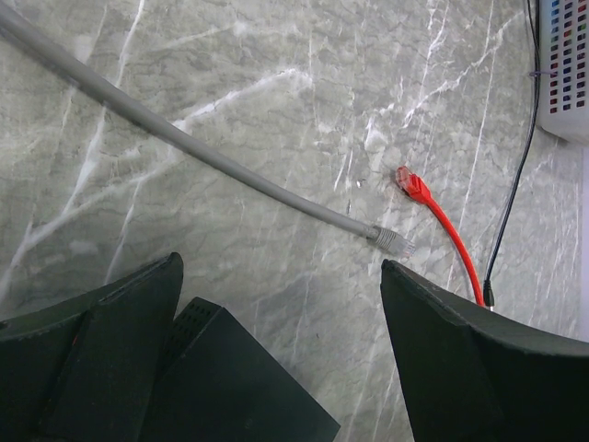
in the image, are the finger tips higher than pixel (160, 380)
Yes.
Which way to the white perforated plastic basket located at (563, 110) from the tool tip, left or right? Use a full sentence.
Relative to my fingers, the white perforated plastic basket located at (563, 110) is on my right.
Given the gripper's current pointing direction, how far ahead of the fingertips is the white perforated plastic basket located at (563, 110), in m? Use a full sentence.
Along where the gripper points, the separation between its tips and the white perforated plastic basket located at (563, 110) is 0.284 m.
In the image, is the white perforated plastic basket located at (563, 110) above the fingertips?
Yes.
